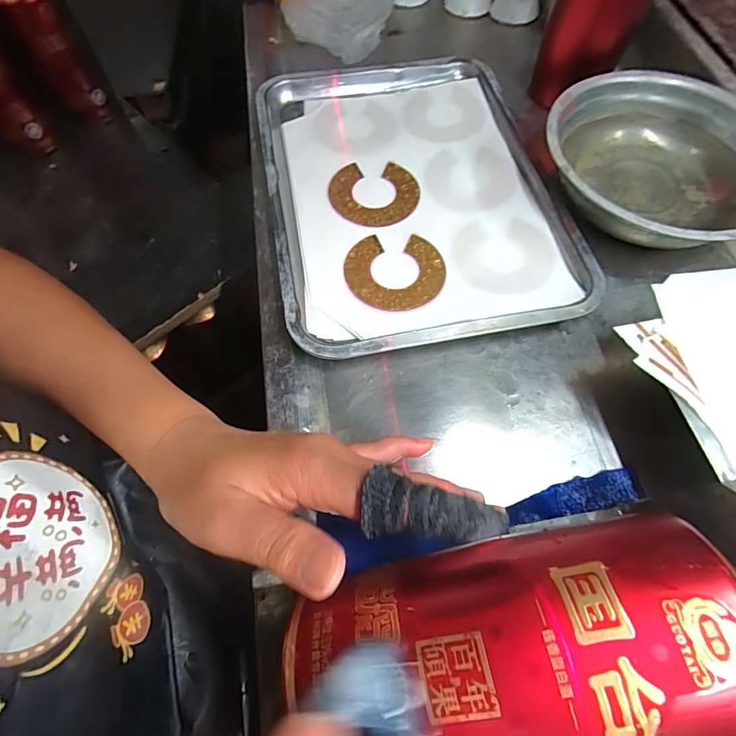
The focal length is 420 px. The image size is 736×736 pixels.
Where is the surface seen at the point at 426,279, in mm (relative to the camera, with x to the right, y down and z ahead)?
(50, -75, 356)

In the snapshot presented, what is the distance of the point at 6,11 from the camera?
1.957 ft

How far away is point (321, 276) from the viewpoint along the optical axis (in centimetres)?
35.3

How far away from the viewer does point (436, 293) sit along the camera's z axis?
350 mm

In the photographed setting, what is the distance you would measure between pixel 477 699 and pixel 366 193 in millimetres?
379

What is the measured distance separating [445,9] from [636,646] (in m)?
0.693

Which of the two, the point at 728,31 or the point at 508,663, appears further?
the point at 728,31

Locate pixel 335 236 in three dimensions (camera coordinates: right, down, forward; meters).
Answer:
(-0.029, -0.117, 0.375)

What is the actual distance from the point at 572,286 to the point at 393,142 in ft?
0.763

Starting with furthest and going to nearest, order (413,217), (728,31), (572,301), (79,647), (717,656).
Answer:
(728,31) > (413,217) > (572,301) > (79,647) > (717,656)

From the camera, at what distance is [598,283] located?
33.9 cm

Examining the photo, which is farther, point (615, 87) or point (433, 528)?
point (615, 87)

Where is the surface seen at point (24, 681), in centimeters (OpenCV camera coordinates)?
(-14.0, 12.7, 17.1)

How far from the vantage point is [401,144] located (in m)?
0.431

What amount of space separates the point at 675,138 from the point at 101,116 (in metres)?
0.825

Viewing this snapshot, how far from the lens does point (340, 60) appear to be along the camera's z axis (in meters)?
0.539

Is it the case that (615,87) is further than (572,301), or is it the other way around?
(615,87)

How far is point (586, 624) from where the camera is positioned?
5.62 inches

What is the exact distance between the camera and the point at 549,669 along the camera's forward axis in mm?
139

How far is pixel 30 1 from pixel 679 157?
0.834 meters

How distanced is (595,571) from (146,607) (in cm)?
22.3

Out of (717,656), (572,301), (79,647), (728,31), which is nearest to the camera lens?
(717,656)

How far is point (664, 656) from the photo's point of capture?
0.135 metres
